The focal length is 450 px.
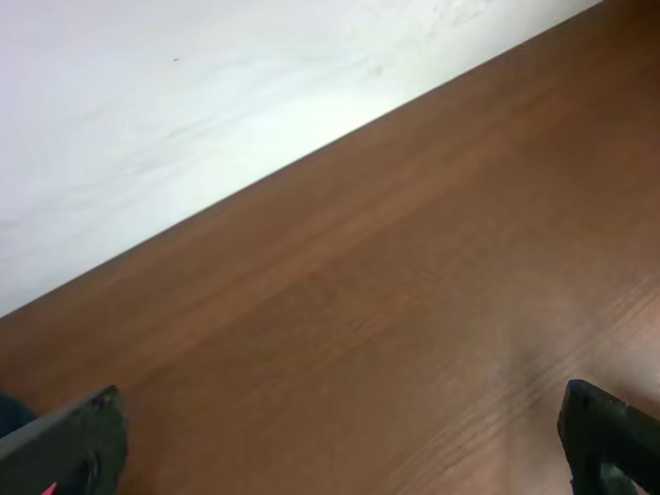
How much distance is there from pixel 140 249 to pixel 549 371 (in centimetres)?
50.6

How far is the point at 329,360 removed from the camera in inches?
19.75

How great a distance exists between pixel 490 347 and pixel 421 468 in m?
0.156

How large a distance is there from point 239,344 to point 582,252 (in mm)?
448

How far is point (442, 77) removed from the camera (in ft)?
2.199

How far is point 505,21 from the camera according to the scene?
25.55 inches

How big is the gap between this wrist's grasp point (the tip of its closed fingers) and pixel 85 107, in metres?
0.377

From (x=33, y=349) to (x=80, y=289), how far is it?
78 mm

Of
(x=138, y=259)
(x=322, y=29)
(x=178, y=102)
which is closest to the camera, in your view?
(x=178, y=102)

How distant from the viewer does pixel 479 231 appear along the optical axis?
579 mm

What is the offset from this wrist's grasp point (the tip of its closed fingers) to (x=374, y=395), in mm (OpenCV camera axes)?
(46, 128, 392)

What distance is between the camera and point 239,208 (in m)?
0.582

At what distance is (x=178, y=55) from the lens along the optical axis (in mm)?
386

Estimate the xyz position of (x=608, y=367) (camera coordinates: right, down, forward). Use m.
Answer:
(0.326, 0.141, 0.506)

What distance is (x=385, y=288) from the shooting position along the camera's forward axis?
1.776ft

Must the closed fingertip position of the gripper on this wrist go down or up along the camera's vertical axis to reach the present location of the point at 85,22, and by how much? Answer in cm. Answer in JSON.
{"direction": "up", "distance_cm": 19.4}

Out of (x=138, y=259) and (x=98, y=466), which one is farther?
(x=138, y=259)

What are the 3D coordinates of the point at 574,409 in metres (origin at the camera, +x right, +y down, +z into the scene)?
(0.050, 0.033, 0.089)

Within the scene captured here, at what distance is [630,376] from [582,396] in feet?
1.730

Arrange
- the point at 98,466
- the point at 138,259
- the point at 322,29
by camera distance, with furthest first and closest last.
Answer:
the point at 138,259
the point at 322,29
the point at 98,466

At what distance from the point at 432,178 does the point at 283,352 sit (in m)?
0.308

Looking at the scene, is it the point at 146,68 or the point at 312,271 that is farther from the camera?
the point at 312,271

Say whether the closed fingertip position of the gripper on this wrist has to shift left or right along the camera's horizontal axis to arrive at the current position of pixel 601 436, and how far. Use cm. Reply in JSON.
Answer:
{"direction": "right", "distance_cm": 4.6}

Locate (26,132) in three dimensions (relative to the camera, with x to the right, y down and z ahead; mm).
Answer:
(-241, -91, 362)

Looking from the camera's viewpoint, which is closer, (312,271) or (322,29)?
(322,29)

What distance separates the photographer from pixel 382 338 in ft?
1.687

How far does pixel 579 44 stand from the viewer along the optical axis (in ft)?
2.429
